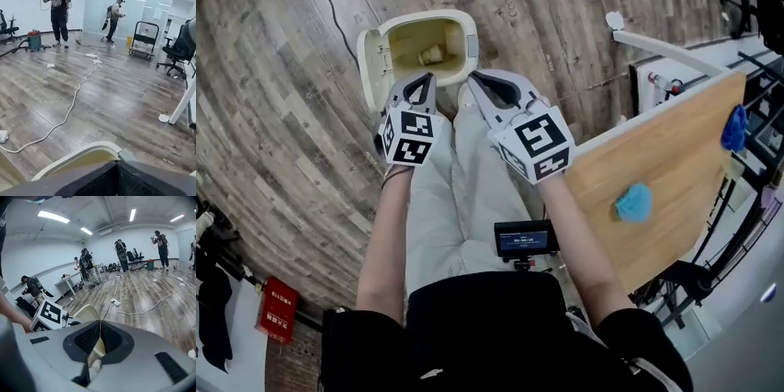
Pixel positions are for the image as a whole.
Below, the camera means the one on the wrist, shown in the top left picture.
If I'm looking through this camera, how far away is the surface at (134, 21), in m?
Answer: It's about 4.505 m away.
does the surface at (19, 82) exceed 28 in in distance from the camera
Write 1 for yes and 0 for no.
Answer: 1
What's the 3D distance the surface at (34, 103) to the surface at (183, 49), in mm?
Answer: Looks like 2691 mm.
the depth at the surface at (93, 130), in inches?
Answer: I'd say 34.0 in.
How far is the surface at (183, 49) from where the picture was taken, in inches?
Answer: 75.4 in or so.
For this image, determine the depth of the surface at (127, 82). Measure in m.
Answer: It's 1.537 m away.
